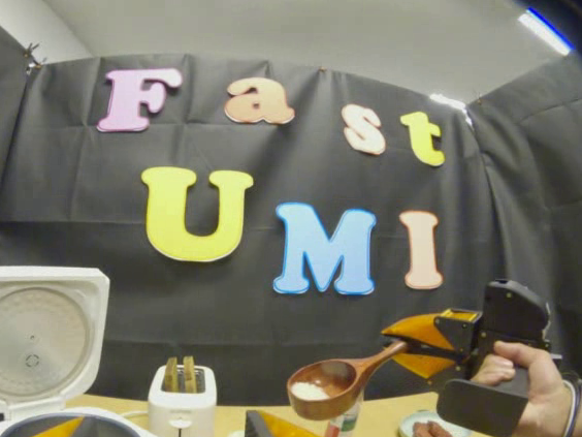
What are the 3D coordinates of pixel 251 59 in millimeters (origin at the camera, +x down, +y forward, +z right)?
(-726, 1188, -90)

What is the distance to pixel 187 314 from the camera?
2.927 feet

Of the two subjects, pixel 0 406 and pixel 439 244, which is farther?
pixel 439 244

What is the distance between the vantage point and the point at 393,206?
45.19 inches

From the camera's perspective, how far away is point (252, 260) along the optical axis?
98.4 centimetres

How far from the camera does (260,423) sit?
0.12m

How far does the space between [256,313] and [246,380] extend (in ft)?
0.81

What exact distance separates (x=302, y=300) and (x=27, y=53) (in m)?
1.53

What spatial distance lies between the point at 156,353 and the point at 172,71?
112.7 cm

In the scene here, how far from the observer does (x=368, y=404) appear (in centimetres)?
86.3

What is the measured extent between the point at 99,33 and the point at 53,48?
520 mm

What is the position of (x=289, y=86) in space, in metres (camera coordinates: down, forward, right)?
(-0.570, 1.182, 0.038)

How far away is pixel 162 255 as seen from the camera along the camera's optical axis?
905 millimetres

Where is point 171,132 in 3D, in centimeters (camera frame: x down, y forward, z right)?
(-33.4, 101.3, -36.8)

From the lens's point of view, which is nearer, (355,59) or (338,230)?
(338,230)

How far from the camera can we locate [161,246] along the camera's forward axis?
0.91m

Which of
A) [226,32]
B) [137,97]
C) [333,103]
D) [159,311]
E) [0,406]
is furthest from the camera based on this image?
[226,32]

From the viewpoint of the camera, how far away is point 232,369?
0.90 meters

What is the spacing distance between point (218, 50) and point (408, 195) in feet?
6.69

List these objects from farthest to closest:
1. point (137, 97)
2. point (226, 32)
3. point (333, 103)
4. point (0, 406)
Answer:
point (226, 32)
point (333, 103)
point (137, 97)
point (0, 406)

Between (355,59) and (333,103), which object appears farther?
(355,59)

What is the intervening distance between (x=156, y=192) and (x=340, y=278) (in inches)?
25.58

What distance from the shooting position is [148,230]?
90.7 cm
